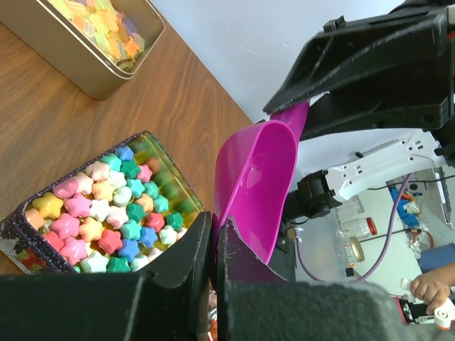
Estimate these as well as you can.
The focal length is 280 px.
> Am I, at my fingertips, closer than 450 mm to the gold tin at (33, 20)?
Yep
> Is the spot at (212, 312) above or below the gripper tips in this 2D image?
Below
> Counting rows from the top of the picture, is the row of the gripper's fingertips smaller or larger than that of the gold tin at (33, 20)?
Larger
